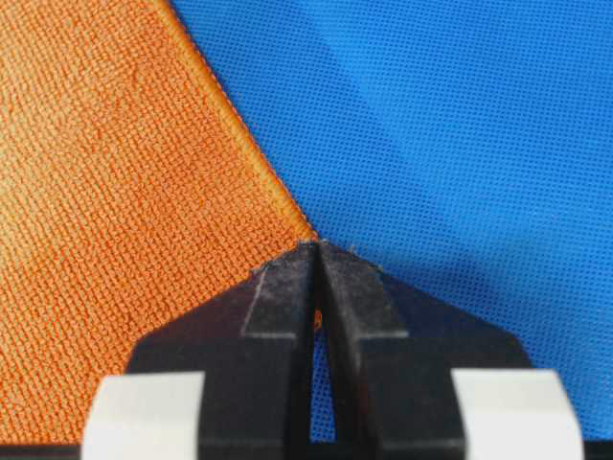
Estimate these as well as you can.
What is the direct line distance between pixel (x=351, y=157) and pixel (x=90, y=73)?
(A) 7 centimetres
(B) 5 centimetres
(C) 10 centimetres
A
i need the depth for pixel (x=484, y=148)
(A) 45 centimetres
(B) 25 centimetres
(C) 8 centimetres
(D) 14 centimetres
D
how about pixel (x=351, y=157), is it farther than 6 centimetres from the camera
(A) Yes
(B) No
A
